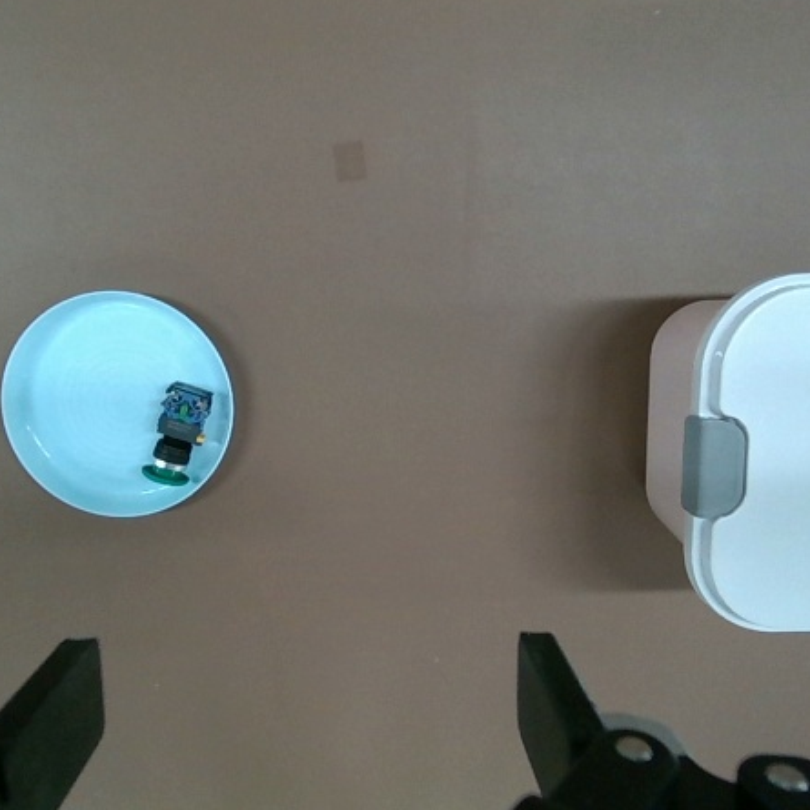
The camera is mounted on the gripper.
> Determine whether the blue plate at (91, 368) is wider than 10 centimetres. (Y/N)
Y
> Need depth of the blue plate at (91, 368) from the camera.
574 millimetres
